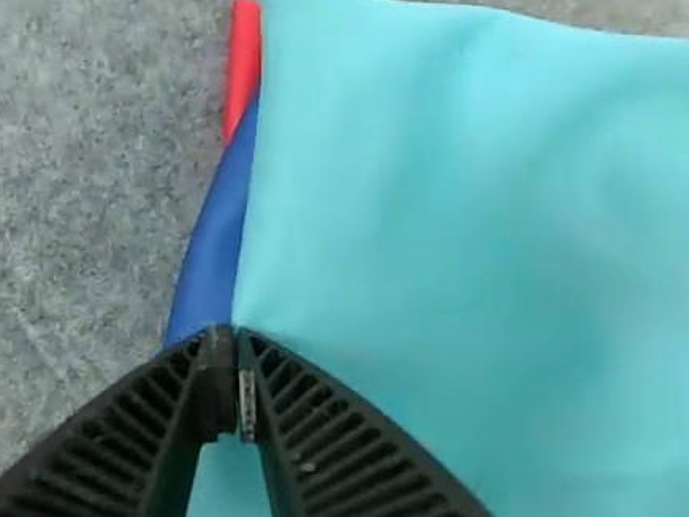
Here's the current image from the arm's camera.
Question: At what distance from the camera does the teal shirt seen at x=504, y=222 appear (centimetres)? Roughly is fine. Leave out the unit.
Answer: 17

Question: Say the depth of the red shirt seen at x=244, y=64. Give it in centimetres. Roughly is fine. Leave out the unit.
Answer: 21

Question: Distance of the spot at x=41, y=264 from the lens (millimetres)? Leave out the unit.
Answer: 199

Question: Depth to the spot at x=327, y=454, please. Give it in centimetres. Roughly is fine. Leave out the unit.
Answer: 10

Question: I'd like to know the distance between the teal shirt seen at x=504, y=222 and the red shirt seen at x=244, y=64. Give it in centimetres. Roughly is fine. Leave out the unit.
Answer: 9

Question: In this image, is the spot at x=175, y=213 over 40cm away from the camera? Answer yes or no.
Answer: no

